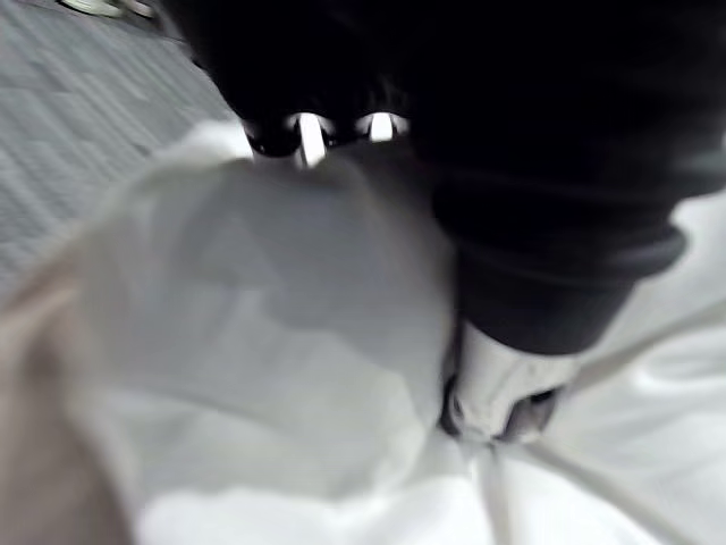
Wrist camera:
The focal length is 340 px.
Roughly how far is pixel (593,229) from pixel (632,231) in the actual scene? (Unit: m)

0.009

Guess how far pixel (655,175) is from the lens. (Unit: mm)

63

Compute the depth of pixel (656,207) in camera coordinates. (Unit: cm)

6.8

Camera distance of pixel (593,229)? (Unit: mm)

72

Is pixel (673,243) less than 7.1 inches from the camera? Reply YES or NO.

YES.

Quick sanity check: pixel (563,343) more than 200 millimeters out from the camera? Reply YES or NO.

NO.

